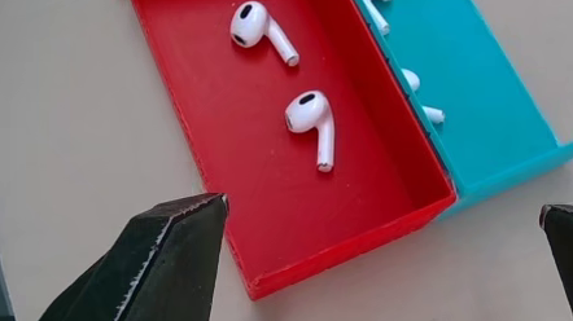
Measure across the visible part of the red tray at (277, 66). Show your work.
Real size ≈ 8.0 cm
Edge pixels: (176, 108), (368, 30)
Size in pixels = √((368 − 176)² + (108 − 30)²) = 207 px
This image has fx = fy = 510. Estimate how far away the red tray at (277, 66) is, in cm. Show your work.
Distance = focal length × real size ÷ size in pixels = 510 × 8.0 ÷ 207 = 19.7 cm
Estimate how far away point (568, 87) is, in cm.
24.3
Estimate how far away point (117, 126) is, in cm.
19.1
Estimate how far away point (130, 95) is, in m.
0.197
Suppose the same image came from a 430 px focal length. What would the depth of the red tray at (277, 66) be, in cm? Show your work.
Distance = focal length × real size ÷ size in pixels = 430 × 8.0 ÷ 207 = 16.6 cm
